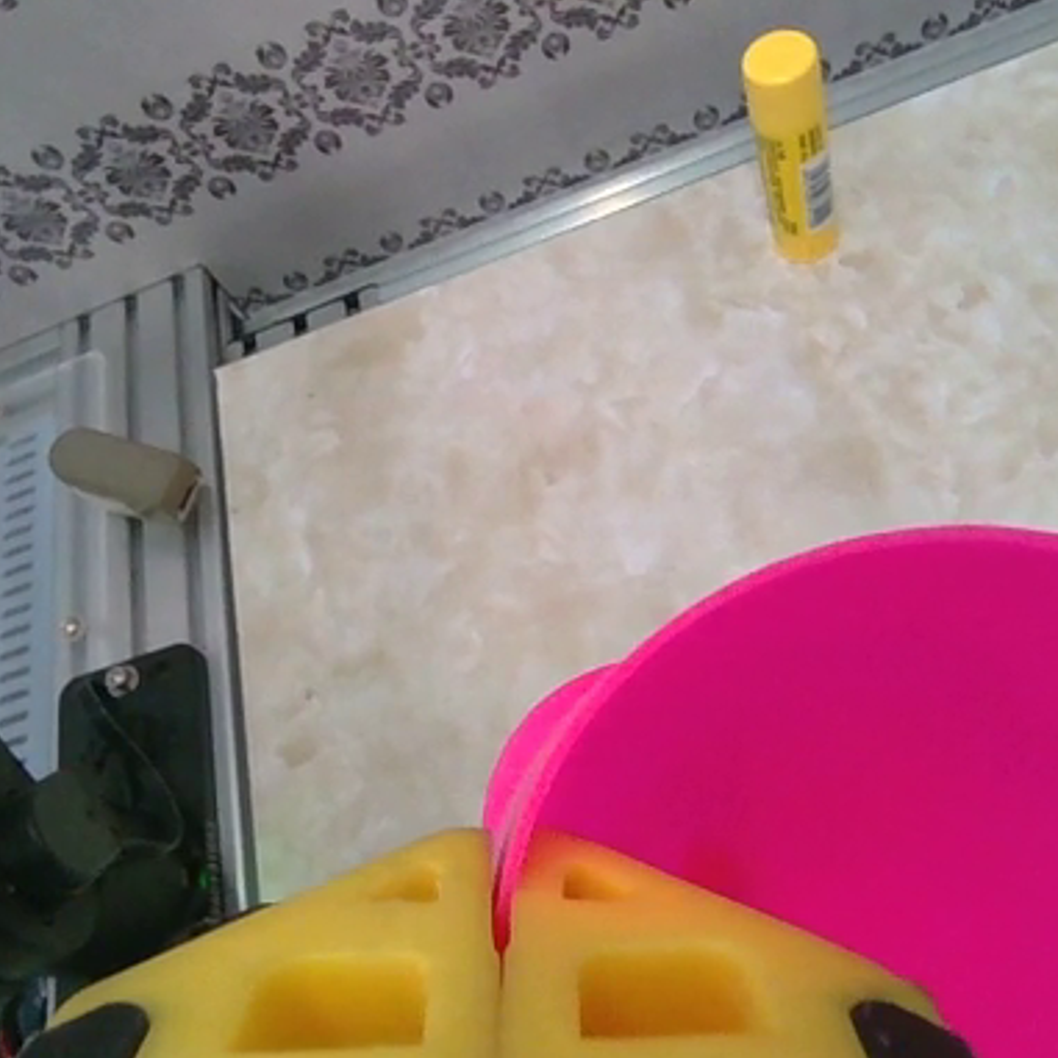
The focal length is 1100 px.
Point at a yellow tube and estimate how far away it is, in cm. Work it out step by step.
Position in the image: (781, 68)
Opposite edges: (759, 151), (825, 142)
Span in the image = sqrt((825 - 759)^2 + (151 - 142)^2) = 67 px
Physical span ≈ 2.4 cm
Distance from the camera = focal length * physical span / span in the image = 1100 * 2.4 / 67 = 39.4 cm
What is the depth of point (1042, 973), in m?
0.114
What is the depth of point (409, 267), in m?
0.598
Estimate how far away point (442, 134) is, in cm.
54.6
